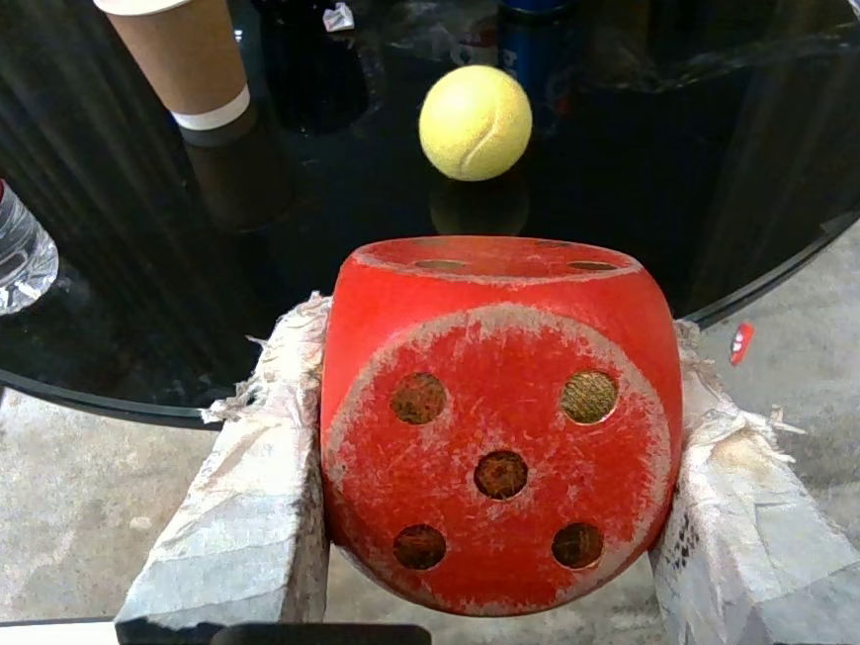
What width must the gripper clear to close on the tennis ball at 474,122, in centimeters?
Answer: ~6.4 centimeters.
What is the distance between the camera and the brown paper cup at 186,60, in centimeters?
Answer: ~41.0 centimeters.
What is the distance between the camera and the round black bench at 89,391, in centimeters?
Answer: ~34.0 centimeters.
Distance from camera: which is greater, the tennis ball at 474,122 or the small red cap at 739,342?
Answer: The small red cap.
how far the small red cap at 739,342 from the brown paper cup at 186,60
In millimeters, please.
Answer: ~689 millimeters.
